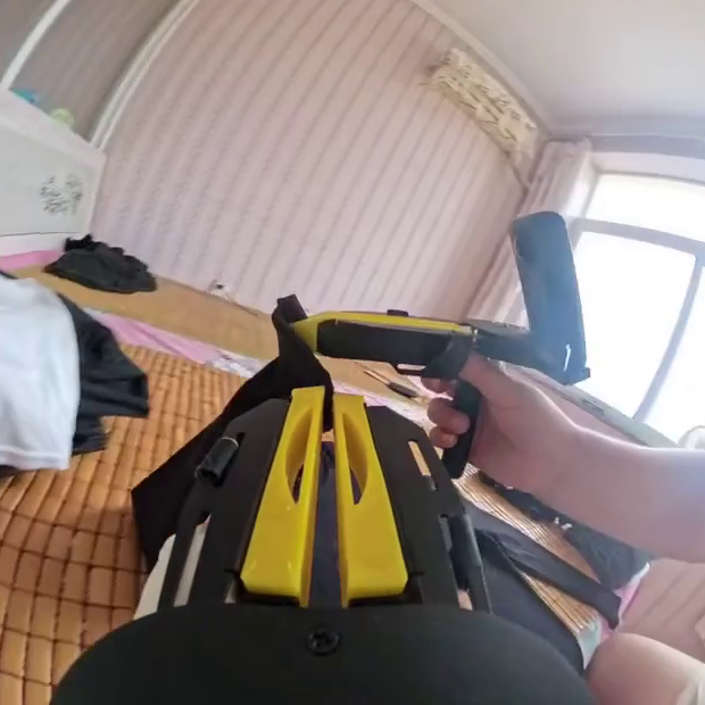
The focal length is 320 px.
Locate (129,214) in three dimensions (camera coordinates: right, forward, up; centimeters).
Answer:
(-122.6, 144.8, 80.6)

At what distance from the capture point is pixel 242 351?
1229 millimetres

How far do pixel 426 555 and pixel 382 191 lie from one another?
2.202 metres

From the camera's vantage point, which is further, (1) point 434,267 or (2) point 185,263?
(1) point 434,267

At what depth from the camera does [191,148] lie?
1.470 meters

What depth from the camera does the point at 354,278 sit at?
2.086 m

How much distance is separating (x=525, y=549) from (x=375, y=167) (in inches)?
83.38

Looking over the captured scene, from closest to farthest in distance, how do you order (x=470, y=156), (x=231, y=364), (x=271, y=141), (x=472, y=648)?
(x=472, y=648), (x=231, y=364), (x=271, y=141), (x=470, y=156)

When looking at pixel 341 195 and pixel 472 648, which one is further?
pixel 341 195

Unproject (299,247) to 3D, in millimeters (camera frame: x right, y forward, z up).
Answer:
(-316, 1901, 645)

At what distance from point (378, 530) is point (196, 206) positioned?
1.972 meters

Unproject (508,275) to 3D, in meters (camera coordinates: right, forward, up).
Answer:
(1.229, 2.349, 0.621)

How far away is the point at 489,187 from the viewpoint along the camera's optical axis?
2.220 m

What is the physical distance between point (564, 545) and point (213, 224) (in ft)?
7.239

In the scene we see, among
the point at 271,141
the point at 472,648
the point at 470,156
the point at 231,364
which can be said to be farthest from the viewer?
the point at 470,156

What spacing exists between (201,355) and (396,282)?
4.995 ft

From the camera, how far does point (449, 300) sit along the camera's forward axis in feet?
7.907

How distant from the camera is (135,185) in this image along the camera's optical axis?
1.409m

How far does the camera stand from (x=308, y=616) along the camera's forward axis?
0.145 ft

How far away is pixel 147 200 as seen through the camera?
57.79 inches

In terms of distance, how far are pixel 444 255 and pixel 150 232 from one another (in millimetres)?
1929

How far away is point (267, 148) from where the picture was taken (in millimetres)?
1637

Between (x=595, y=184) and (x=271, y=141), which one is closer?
(x=271, y=141)
